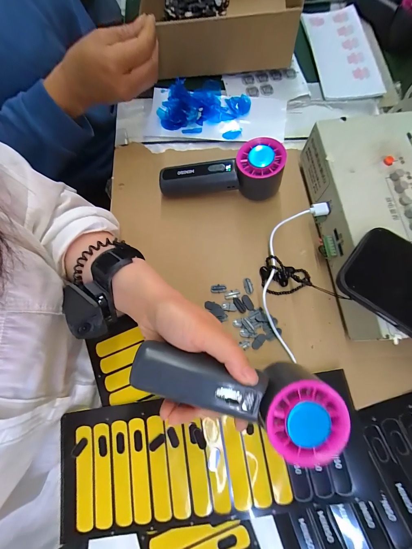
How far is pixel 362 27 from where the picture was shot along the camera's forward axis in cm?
42.3

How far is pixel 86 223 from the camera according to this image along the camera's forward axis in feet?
0.866

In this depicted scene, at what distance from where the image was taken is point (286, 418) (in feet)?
0.555

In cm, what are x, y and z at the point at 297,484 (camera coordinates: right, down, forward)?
(8.9, 20.5, 23.6)

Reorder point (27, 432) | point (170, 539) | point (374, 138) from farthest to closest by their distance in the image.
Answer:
point (374, 138), point (170, 539), point (27, 432)

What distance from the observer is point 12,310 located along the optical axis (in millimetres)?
185

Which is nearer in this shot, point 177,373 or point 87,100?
point 177,373

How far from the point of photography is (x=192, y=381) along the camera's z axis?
0.602 ft

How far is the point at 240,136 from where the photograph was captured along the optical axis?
13.90 inches

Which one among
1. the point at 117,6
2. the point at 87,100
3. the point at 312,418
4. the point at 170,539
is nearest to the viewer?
the point at 312,418

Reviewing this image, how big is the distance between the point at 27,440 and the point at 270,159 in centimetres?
36.0

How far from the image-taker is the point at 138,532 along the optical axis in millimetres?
233

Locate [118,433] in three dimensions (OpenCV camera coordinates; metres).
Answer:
(-0.092, 0.168, 0.257)

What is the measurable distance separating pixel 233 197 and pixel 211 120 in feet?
0.455

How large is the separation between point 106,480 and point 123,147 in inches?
16.55

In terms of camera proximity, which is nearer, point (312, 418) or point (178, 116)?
point (312, 418)

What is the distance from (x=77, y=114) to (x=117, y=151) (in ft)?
0.219

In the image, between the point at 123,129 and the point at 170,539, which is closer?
the point at 170,539

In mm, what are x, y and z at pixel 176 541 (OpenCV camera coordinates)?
(-28, 253, 230)

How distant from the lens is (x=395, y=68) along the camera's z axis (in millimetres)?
448

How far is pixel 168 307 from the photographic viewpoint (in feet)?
0.620

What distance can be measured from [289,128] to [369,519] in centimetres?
47.0

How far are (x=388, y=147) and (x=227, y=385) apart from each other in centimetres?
30.3
